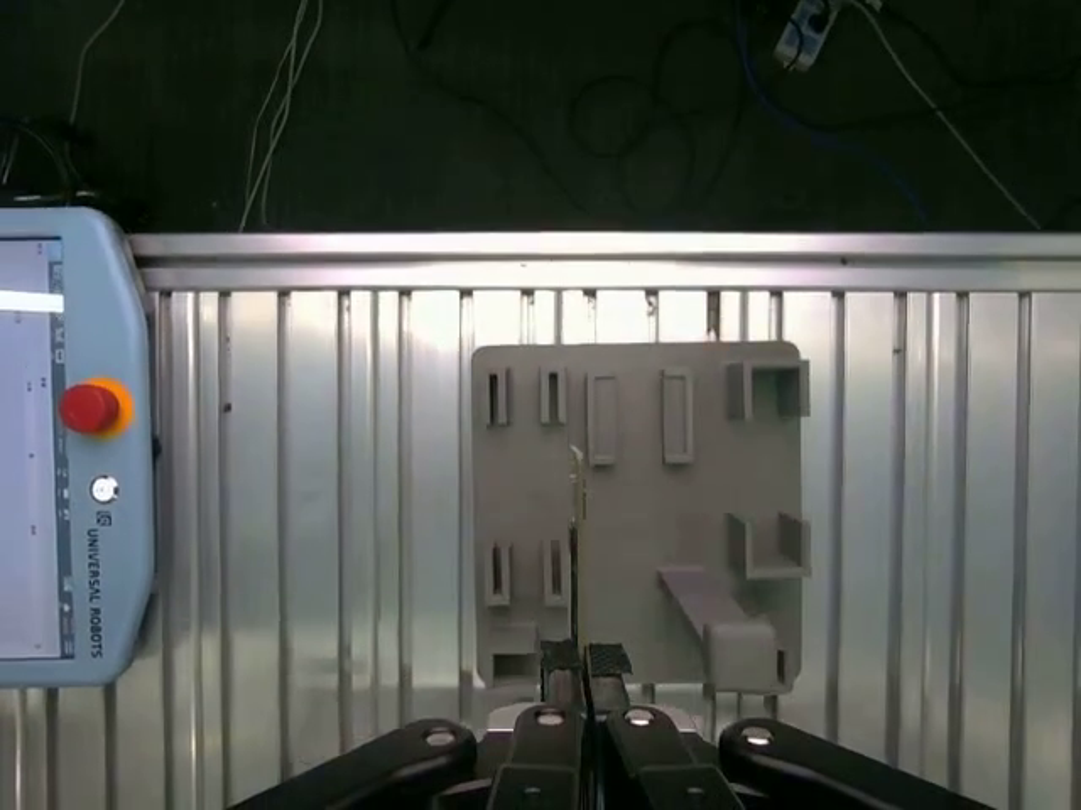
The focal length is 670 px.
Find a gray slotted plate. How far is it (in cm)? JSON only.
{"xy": [651, 508], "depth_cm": 42.4}
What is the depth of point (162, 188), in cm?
127.2
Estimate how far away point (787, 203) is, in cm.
124.1
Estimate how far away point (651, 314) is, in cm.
43.3
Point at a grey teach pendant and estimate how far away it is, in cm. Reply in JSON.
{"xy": [70, 441], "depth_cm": 40.6}
